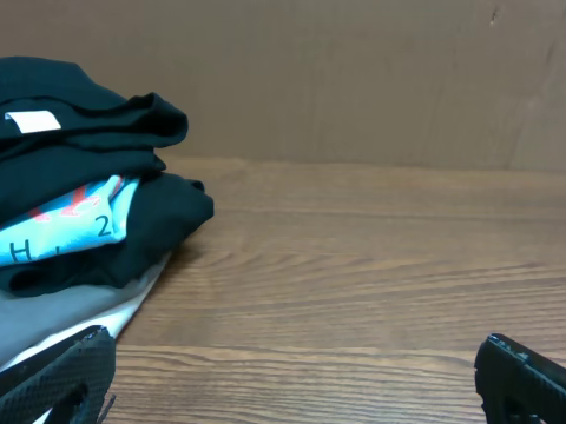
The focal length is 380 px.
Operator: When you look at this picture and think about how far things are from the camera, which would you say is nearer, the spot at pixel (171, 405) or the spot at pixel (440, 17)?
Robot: spot at pixel (171, 405)
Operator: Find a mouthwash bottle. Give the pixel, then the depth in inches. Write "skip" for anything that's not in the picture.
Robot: skip
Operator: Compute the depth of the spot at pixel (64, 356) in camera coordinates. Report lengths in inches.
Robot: 3
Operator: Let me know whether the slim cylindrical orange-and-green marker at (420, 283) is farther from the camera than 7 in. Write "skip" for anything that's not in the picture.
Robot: skip
